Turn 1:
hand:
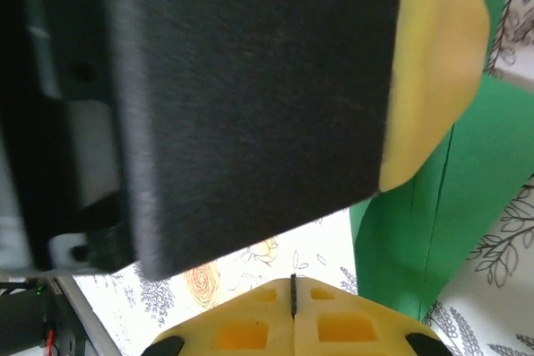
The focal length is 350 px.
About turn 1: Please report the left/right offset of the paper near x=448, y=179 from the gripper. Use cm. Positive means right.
4.3
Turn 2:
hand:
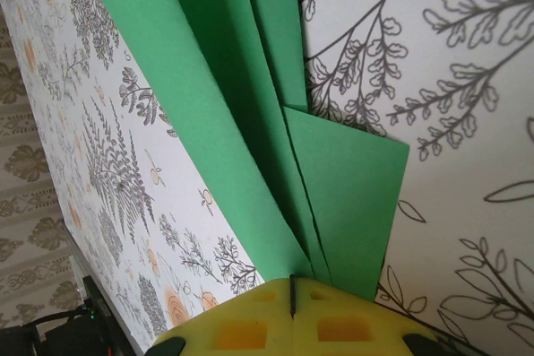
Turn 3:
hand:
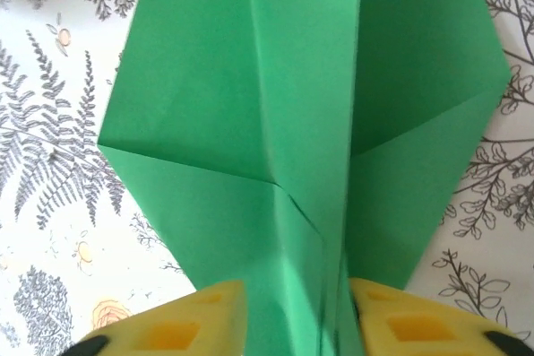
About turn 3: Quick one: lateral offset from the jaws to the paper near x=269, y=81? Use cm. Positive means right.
-0.7
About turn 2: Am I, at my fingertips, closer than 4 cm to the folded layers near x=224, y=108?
Nope.
